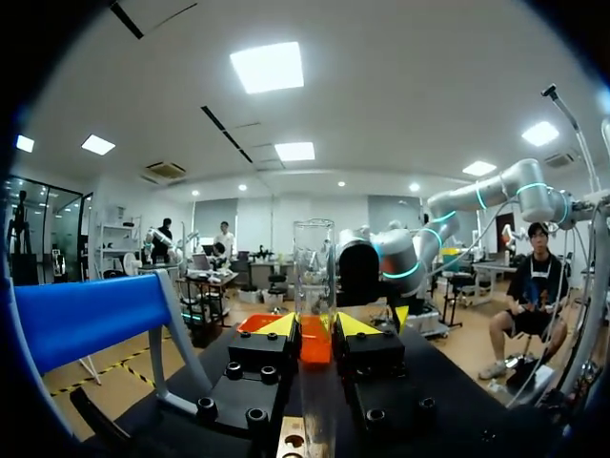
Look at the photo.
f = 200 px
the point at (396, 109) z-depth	189.5 cm
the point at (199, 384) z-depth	20.8 cm
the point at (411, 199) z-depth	539.6 cm
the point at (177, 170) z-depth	318.5 cm
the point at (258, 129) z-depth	235.9 cm
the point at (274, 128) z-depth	238.3 cm
